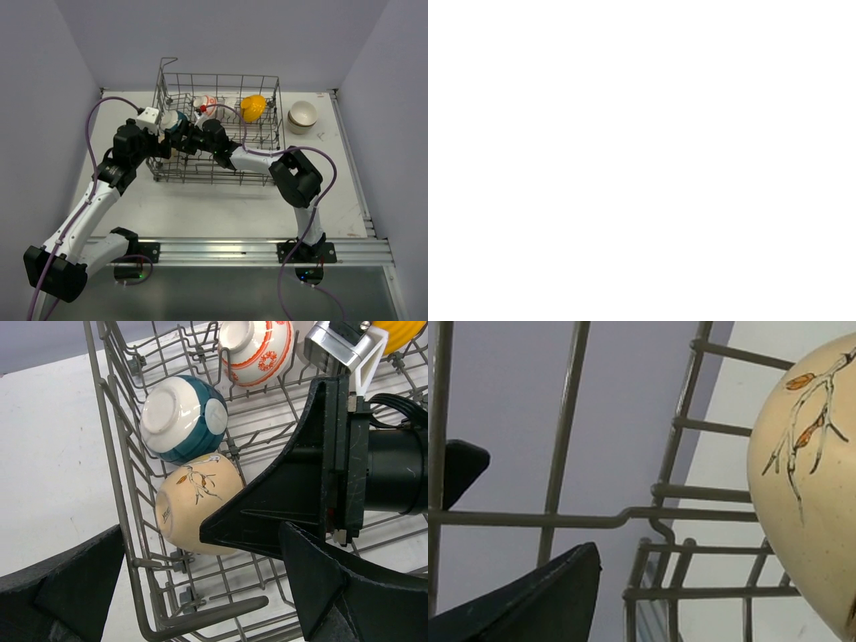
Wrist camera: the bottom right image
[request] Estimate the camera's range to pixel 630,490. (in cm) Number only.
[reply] 59.3
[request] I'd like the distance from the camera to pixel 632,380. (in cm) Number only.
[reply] 52.9
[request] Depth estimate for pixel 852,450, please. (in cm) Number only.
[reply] 11.4
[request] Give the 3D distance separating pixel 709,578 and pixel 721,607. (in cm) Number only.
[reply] 3.8
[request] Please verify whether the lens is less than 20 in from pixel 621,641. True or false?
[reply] False.
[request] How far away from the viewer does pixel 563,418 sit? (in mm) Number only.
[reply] 167
